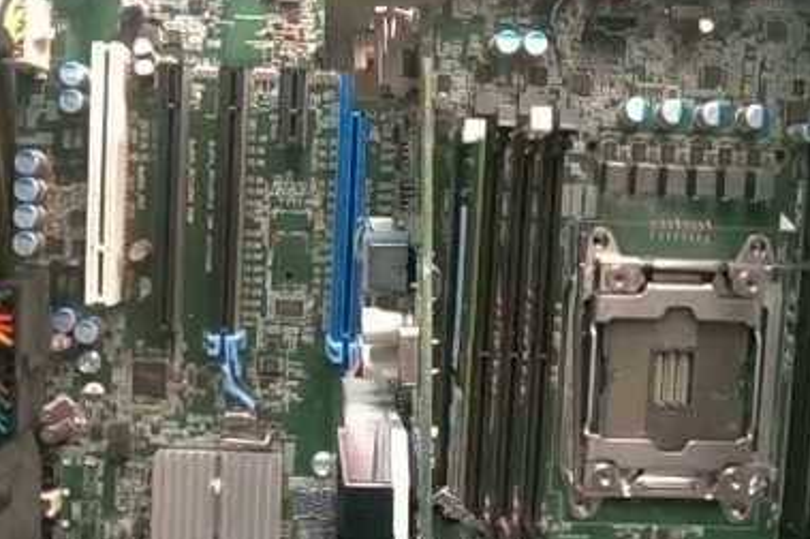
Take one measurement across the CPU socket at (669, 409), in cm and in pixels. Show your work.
True size ≈ 8.3 cm
Opposite edges: (667, 497), (674, 260)
Apparent size = √((674 − 667)² + (497 − 260)²) = 237 px
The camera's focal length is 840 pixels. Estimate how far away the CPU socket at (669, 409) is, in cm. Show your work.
Depth = focal length × true size / apparent size = 840 × 8.3 / 237 = 29.4 cm
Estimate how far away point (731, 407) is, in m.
0.295
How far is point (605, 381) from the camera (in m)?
0.293
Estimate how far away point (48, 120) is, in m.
0.286
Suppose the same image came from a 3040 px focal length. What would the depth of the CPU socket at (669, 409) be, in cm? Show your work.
Depth = focal length × true size / apparent size = 3040 × 8.3 / 237 = 106.5 cm
